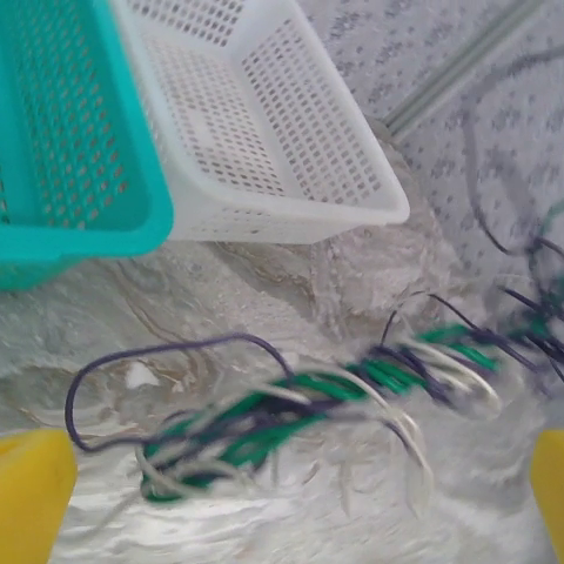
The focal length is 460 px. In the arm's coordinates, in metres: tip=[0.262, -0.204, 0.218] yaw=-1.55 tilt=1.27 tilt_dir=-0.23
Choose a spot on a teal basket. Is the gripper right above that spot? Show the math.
Teal basket: pixel (39, 176)
Where the gripper would land: below the picture
Error right in the picture ≈ -0.085 m
Error up in the picture ≈ 0.218 m
Picture right, in the arm's axes = (cos(yaw), sin(yaw)) = (cos(-1.55), sin(-1.55)) = (0.021, -1.000)
Picture up, in the arm's axes = (-sin(yaw), cos(yaw)) = (1.000, 0.021)
Move = error right · picture right + error up · picture up = -0.085 · (0.021, -1.000) + 0.218 · (1.000, 0.021) = (0.216, 0.090) m
Goal = tip + move = (0.262, -0.204) + (0.216, 0.090) = (0.478, -0.114) m
Length of the move = √(0.216² + 0.090²) = 0.234 m
Lined up (within 0.02 m)? 0.234 ≥ 0.02, so no
